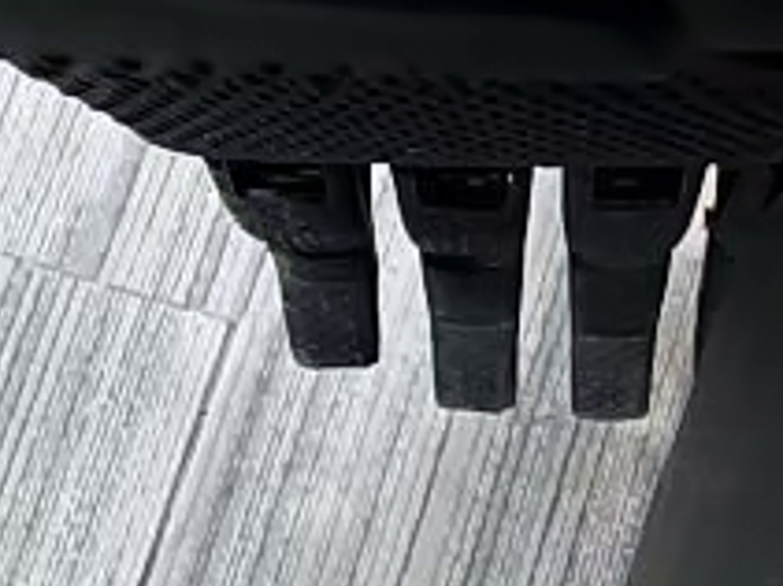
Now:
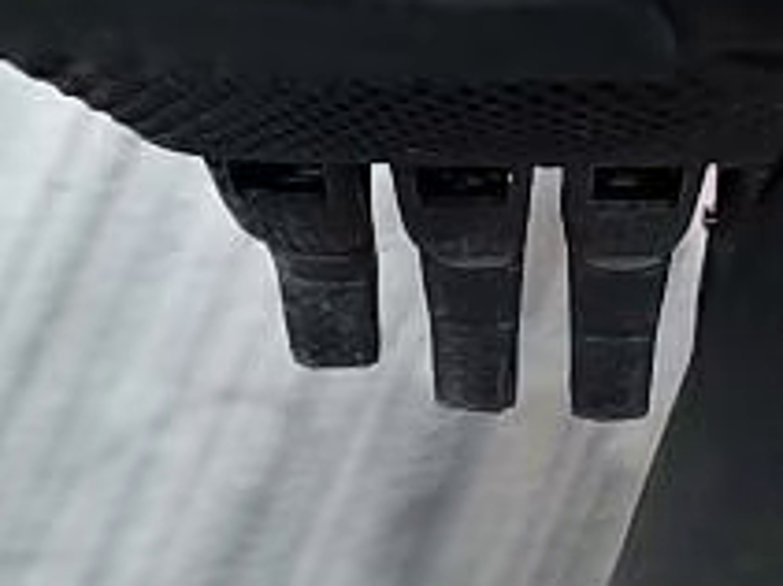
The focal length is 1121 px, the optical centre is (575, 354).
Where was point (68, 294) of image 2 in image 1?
[230, 518]
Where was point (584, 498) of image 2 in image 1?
out of view
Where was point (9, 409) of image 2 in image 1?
out of view
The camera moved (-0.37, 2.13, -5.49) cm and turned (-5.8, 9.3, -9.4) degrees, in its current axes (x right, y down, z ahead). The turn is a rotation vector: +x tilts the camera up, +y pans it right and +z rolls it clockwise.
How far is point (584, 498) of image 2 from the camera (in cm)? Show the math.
Match in image 1: out of view, so can't triangulate
Estimated depth ≈ 60.3 cm
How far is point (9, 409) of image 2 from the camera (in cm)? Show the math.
Match in image 1: out of view, so can't triangulate
Estimated depth ≈ 55.8 cm
